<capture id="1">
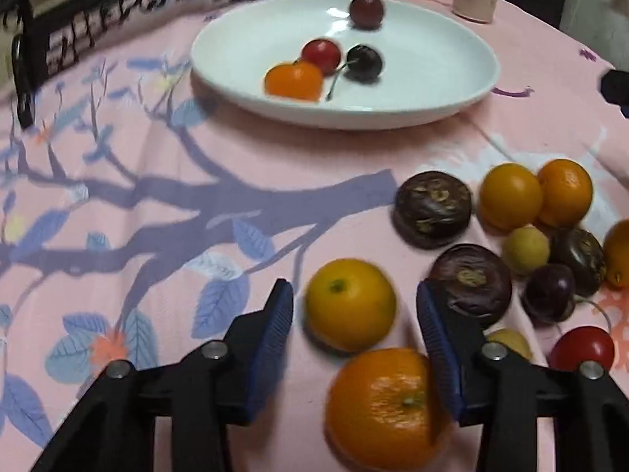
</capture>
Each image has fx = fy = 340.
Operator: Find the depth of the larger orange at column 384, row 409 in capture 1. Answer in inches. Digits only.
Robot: 3.4
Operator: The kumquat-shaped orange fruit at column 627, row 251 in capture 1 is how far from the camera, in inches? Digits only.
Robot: 5.5
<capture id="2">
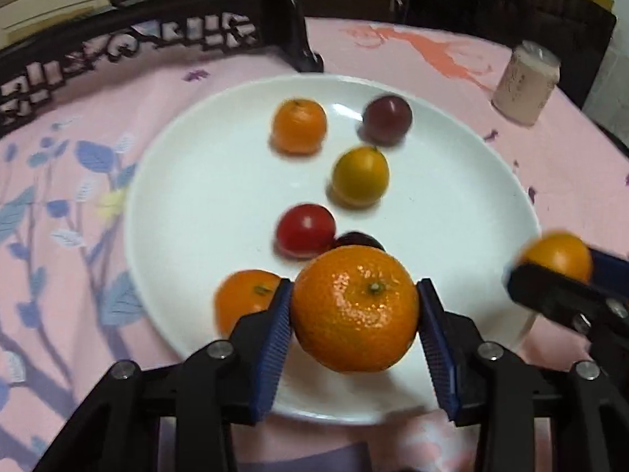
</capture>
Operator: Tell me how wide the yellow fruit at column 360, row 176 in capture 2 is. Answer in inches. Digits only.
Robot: 1.4
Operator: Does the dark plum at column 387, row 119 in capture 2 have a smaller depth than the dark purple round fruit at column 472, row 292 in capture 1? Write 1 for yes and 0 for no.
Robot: 0
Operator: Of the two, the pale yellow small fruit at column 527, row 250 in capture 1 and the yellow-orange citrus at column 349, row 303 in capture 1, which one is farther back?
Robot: pale yellow small fruit
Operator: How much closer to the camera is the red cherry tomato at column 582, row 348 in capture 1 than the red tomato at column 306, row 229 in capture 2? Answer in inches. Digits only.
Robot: 2.6
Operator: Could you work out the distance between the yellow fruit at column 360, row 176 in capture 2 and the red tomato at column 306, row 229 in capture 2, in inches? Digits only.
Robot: 2.0
